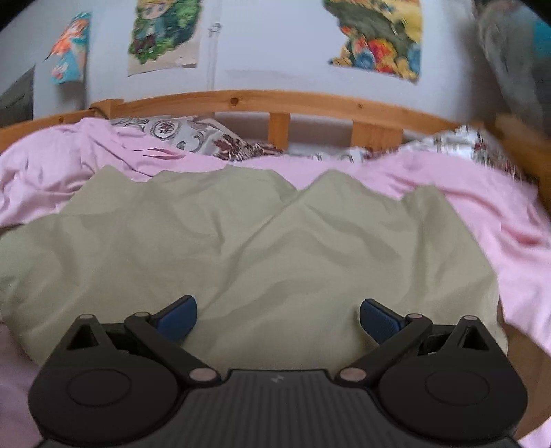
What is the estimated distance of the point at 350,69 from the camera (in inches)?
20.01

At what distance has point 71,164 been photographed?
1.015 feet

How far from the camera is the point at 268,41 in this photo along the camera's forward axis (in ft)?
1.67

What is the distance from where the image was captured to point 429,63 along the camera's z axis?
447 millimetres

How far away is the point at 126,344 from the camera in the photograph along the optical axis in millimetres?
74

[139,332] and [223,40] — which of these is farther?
[223,40]

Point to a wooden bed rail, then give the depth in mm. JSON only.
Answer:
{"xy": [309, 103], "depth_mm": 508}

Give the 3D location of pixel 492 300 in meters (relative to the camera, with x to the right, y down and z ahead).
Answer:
(0.179, 0.052, 0.151)

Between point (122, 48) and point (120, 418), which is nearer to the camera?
point (120, 418)

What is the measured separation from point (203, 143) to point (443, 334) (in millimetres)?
561

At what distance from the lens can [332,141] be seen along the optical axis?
562 millimetres

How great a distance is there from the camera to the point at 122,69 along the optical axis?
0.58m

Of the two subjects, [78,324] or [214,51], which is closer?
[78,324]

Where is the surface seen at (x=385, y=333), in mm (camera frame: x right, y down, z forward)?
(46, 40, 96)

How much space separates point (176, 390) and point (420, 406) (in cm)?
5.5

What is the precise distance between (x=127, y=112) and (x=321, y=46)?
1.824ft

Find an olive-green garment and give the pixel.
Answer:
[262, 248]

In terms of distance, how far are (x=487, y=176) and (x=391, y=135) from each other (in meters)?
0.27

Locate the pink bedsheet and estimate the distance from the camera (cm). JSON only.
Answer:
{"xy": [488, 221], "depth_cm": 23.9}

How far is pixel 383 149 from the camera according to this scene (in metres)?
0.52
